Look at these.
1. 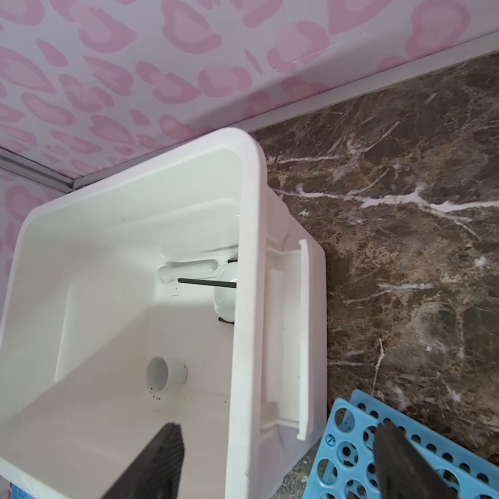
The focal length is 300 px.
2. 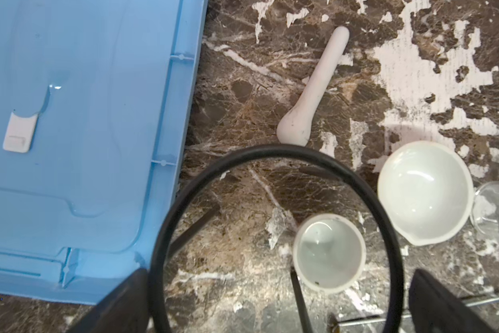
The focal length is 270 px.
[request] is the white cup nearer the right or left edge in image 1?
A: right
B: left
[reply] B: left
